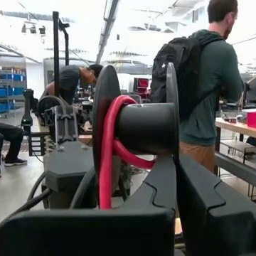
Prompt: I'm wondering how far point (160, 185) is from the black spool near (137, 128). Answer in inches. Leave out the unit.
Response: 2.1

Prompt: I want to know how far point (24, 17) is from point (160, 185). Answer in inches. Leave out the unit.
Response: 243.5

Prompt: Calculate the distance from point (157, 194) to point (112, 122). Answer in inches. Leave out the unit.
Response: 2.5

